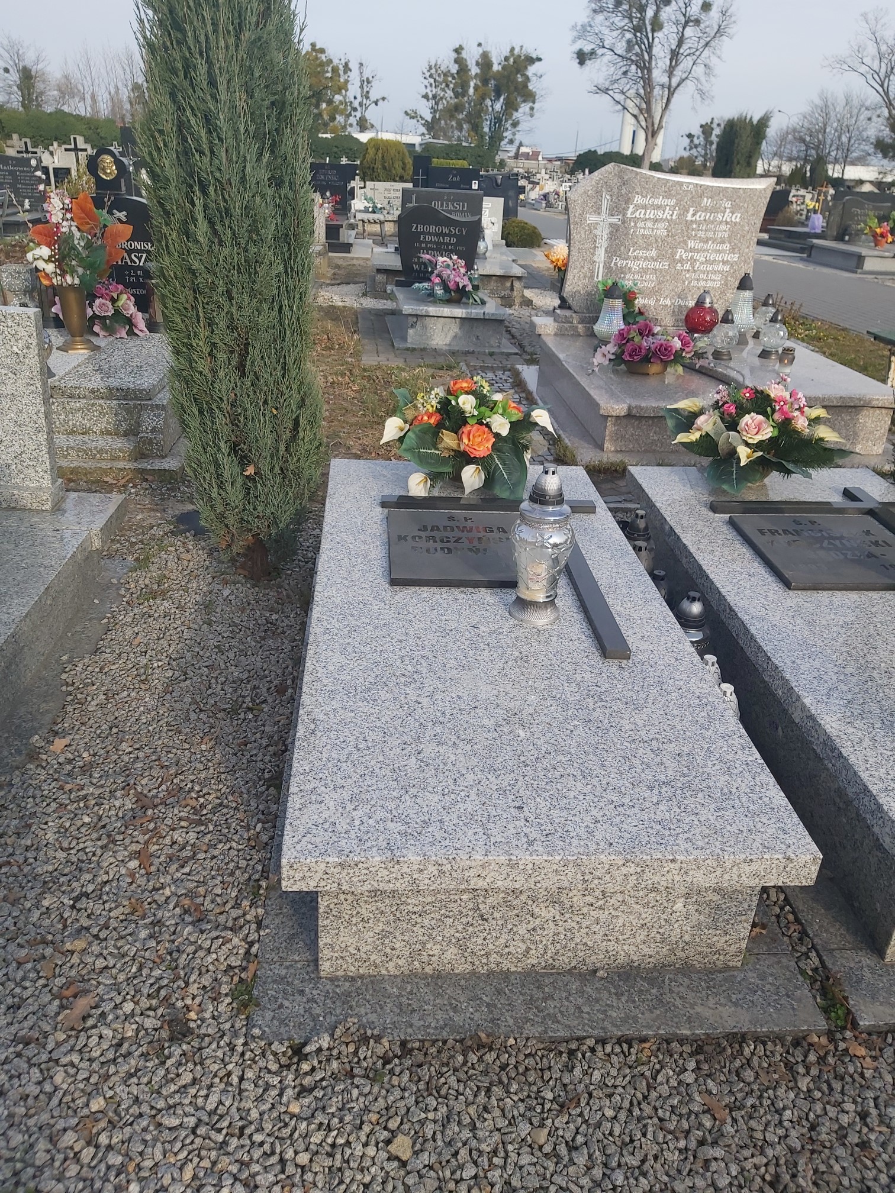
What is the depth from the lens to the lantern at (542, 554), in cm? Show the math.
Edge pixels: (546, 466), (540, 625)
True span across the view ~ 37.9 cm
Span in the image = sqrt((546 - 540)**2 + (625 - 466)**2) = 159 px
Focal length ~ 900 px
Depth = focal length * true span / span in the image = 900 * 37.9 / 159 = 214.5 cm
